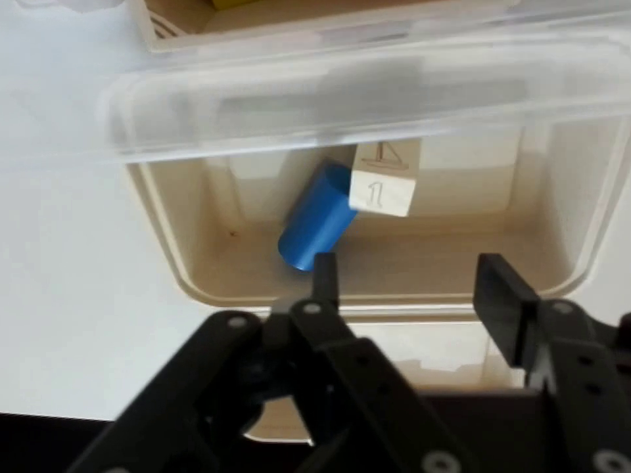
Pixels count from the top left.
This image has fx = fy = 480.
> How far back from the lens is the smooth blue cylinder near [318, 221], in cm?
~28.6 cm
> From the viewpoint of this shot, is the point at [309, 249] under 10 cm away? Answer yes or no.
No
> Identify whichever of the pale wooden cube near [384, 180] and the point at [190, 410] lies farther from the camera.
The pale wooden cube near [384, 180]
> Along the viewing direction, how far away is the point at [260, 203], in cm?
~30.7 cm
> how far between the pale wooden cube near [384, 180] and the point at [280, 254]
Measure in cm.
~9.1 cm
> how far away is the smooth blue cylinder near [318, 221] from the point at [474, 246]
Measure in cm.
~10.5 cm
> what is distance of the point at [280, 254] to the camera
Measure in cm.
~31.6 cm
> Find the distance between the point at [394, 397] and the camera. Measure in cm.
~8.5 cm
